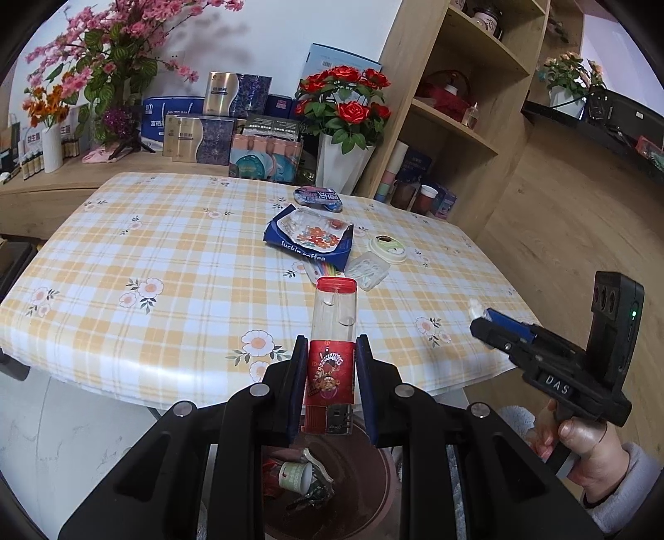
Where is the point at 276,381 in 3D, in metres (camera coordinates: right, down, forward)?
(-0.019, 0.038, 0.085)

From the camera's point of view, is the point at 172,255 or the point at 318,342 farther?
the point at 172,255

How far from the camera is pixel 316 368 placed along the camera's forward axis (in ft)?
0.365

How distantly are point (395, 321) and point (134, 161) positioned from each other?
3.179ft

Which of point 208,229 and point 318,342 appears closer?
point 318,342

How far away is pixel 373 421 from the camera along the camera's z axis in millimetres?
68

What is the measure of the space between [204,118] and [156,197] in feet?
1.248

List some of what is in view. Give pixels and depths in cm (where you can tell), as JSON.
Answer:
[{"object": "round green lid", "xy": [388, 248], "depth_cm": 52.2}, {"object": "dark red trash bin", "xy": [374, 490], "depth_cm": 34.0}, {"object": "blue coffee bag", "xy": [309, 239], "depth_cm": 42.2}, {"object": "purple wrapper", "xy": [318, 196], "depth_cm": 61.7}, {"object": "checked tablecloth", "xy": [166, 266], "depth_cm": 32.6}, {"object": "clear plastic box", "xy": [367, 270]}]

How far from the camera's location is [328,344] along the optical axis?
0.117m

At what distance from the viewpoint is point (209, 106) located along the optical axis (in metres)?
0.639

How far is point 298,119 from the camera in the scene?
30.75 inches

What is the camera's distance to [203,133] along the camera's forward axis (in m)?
0.667

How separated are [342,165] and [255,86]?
40.4 cm

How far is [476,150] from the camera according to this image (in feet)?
2.620

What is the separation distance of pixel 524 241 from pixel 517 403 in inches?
23.05

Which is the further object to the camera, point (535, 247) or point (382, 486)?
point (535, 247)

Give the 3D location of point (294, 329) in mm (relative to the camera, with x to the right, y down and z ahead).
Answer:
(-46, 68, 321)

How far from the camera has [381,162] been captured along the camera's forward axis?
2.297 ft
